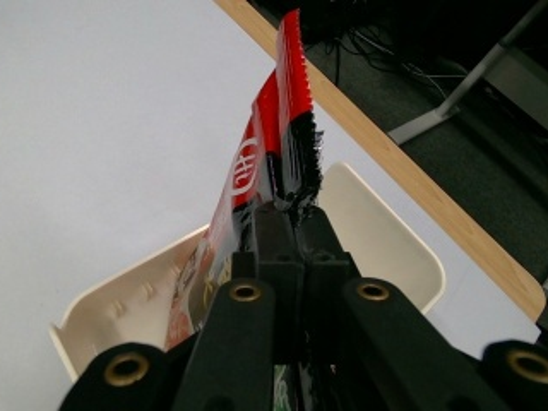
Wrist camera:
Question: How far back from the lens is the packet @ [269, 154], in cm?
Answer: 11.2 centimetres.

